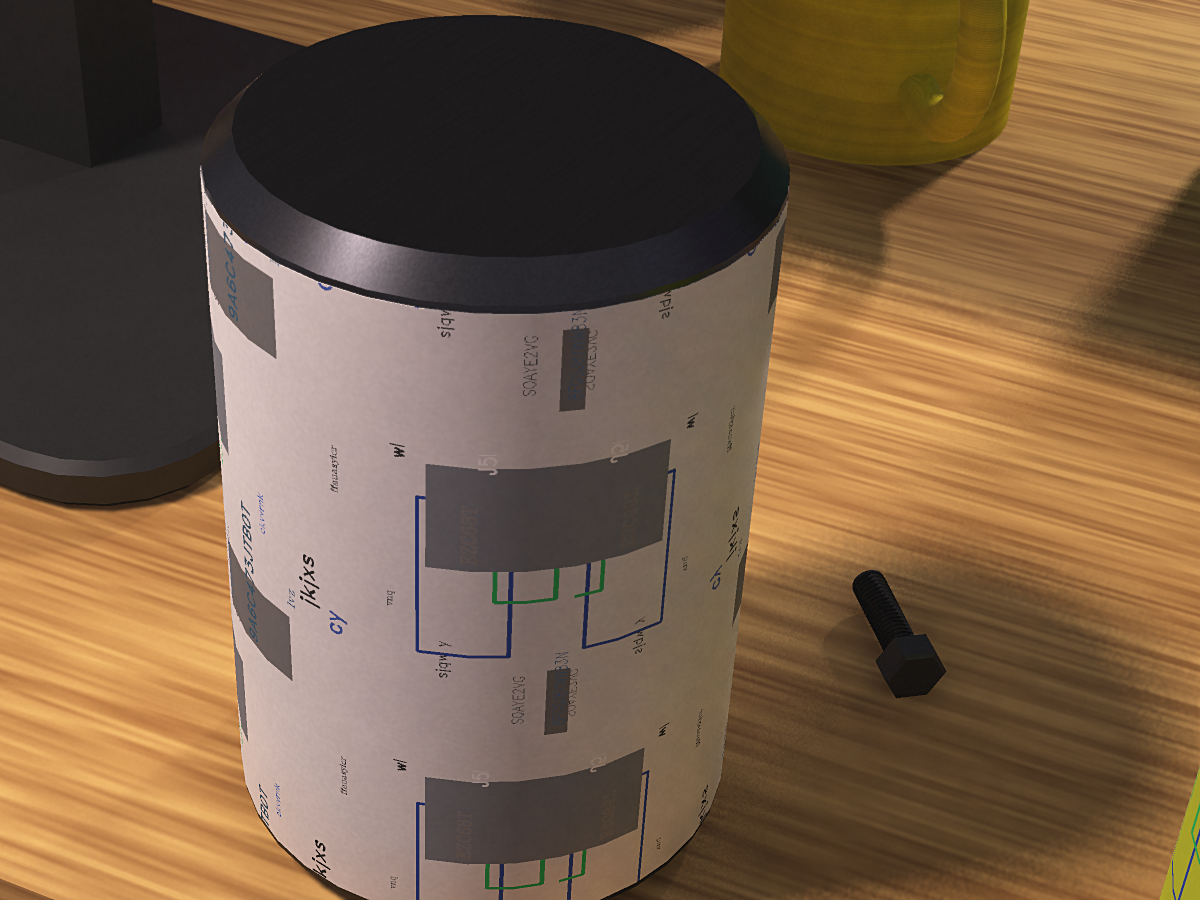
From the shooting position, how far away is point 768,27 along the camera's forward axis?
48.6cm

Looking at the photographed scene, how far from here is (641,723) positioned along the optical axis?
0.278 m

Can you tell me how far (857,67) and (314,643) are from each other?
25.7 centimetres

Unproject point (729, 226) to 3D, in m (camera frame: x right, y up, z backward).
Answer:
(0.015, 0.026, -0.244)

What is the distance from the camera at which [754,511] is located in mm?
379

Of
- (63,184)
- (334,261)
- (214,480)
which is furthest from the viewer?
(63,184)

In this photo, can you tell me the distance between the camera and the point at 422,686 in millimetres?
265

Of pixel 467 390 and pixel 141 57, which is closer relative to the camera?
pixel 467 390

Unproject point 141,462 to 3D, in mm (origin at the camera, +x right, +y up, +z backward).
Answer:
(-81, -2, -366)

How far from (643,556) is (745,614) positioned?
3.86 inches

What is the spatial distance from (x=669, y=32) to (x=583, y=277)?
0.328 m

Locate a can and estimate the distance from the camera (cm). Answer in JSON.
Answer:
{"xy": [488, 446], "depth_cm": 24.2}

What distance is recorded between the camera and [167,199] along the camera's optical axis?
441 millimetres

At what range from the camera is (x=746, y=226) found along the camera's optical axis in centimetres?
24.6

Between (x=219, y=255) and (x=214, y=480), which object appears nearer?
(x=219, y=255)

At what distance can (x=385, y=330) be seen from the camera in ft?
0.771

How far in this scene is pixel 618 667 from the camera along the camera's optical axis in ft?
0.881

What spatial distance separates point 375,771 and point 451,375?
0.218 ft
